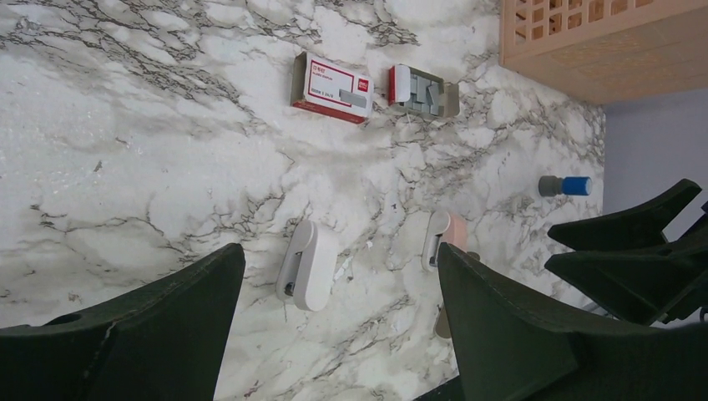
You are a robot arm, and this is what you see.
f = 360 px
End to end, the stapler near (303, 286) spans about 0.060 meters.
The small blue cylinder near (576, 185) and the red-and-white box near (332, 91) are 0.402 meters apart.
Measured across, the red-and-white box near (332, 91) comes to 0.040 meters.
